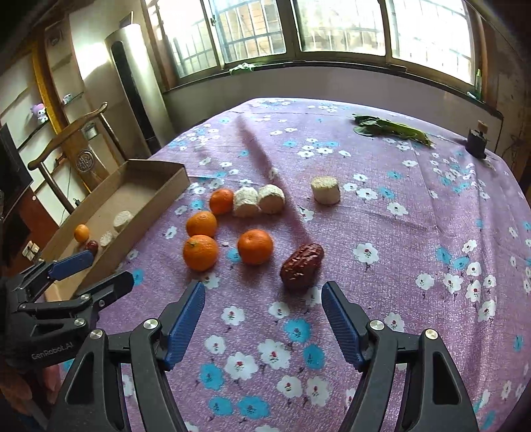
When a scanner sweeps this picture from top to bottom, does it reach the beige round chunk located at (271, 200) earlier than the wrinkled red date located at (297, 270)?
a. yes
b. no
a. yes
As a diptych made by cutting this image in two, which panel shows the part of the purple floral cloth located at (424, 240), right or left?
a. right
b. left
a. right
